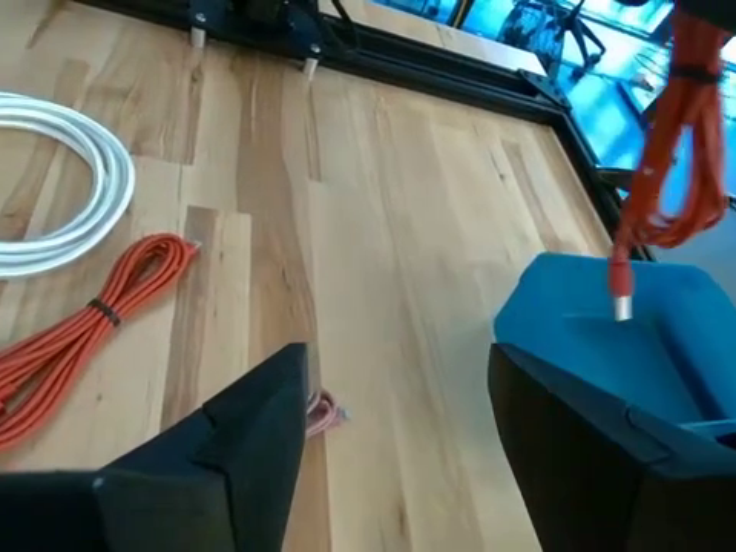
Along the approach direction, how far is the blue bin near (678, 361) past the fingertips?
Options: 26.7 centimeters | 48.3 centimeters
26.7 centimeters
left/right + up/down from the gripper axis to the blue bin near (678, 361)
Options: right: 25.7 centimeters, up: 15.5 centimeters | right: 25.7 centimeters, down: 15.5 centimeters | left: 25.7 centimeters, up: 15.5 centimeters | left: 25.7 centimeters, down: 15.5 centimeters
right: 25.7 centimeters, down: 15.5 centimeters
